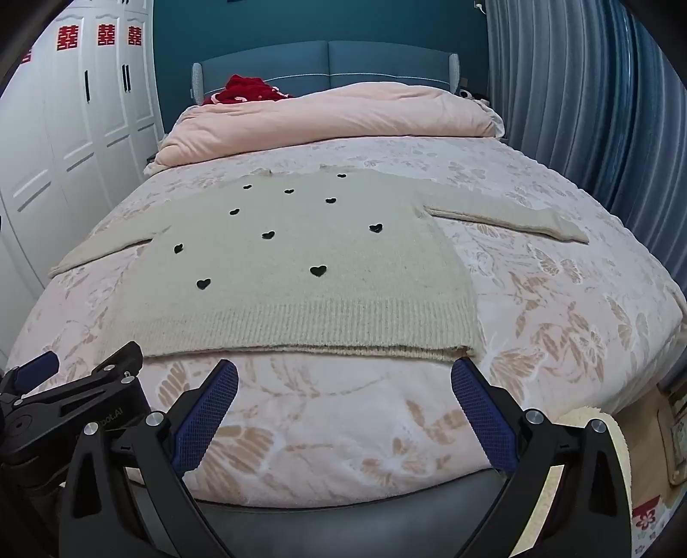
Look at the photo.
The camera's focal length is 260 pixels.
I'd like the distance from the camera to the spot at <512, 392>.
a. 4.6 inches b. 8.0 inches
b. 8.0 inches

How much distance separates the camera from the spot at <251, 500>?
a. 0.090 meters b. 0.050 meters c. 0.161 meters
c. 0.161 meters

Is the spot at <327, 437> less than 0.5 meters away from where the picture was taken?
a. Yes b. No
a. Yes

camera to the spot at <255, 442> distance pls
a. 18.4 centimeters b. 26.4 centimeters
a. 18.4 centimeters

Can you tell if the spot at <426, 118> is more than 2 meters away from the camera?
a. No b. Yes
a. No

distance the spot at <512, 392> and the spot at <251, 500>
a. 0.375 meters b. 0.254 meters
b. 0.254 meters

